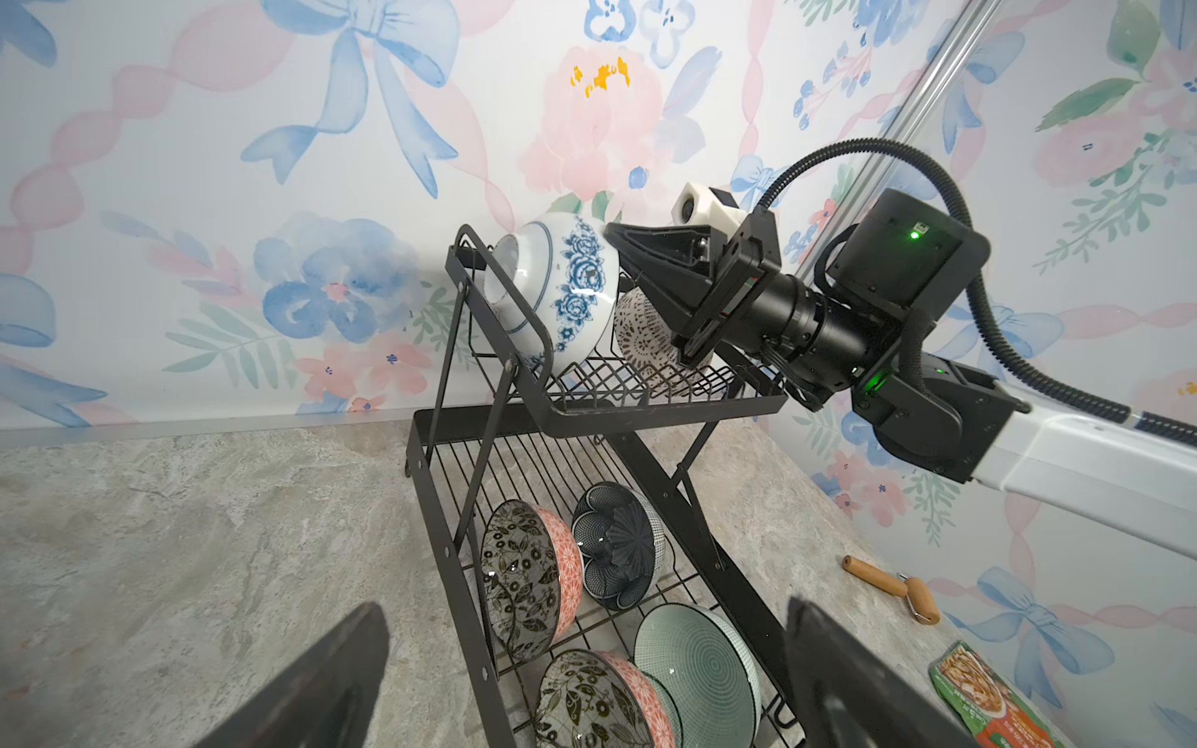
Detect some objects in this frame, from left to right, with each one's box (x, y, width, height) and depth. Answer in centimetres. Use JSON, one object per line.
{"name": "brown patterned bowl", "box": [481, 500, 101, 163], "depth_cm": 37.8}
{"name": "blue and white bowl", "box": [483, 213, 136, 162], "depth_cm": 27.2}
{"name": "brown patterned bowl", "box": [534, 650, 146, 98], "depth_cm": 32.6}
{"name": "green ribbed bowl", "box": [634, 603, 125, 145], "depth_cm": 35.0}
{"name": "wooden handle utensil", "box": [841, 555, 100, 70], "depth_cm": 61.4}
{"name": "green food package", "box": [929, 641, 135, 107], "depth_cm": 52.5}

